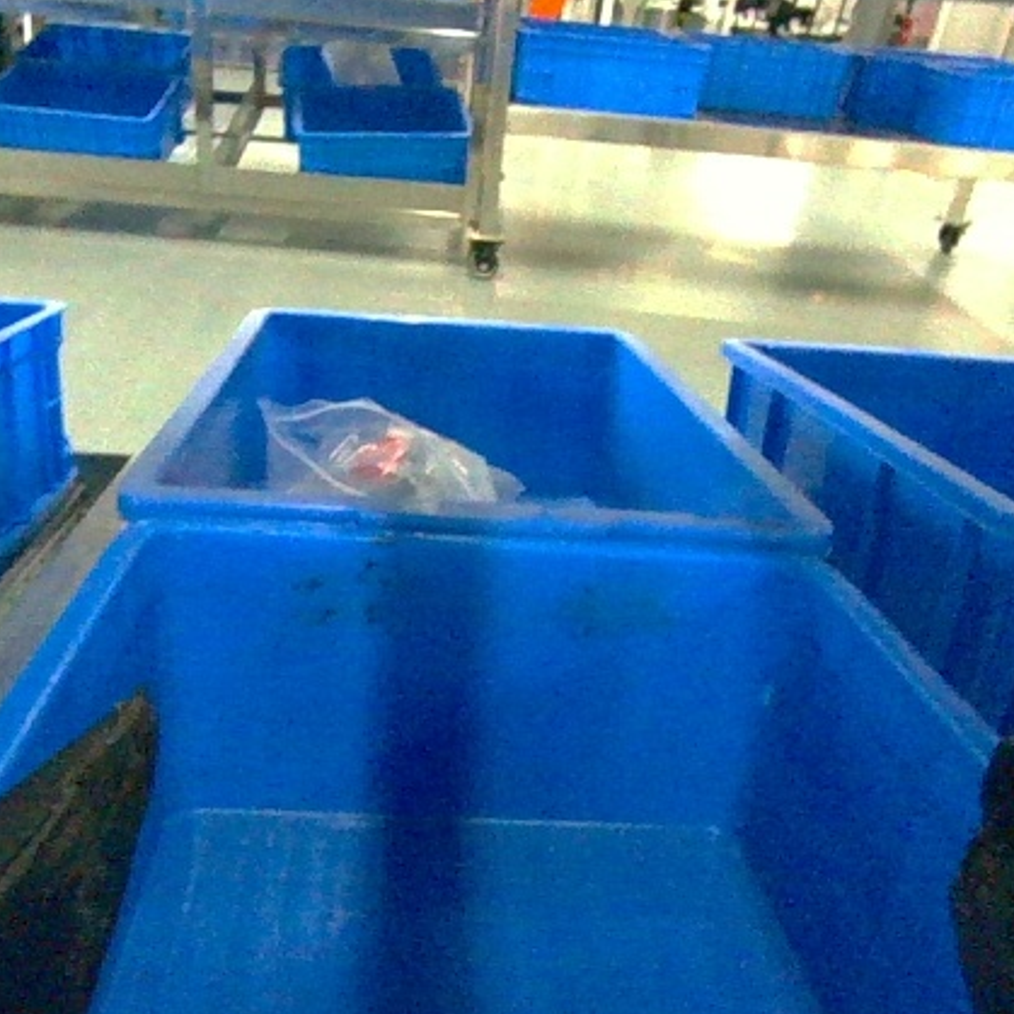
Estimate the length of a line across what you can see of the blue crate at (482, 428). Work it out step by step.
Actual span ≈ 34.8 cm
Edges: (177, 412), (742, 442)
Span in the image = √((742 − 177)² + (442 − 412)²) = 566 px
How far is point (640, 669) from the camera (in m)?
0.468
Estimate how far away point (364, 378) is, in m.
0.888
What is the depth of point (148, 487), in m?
0.457
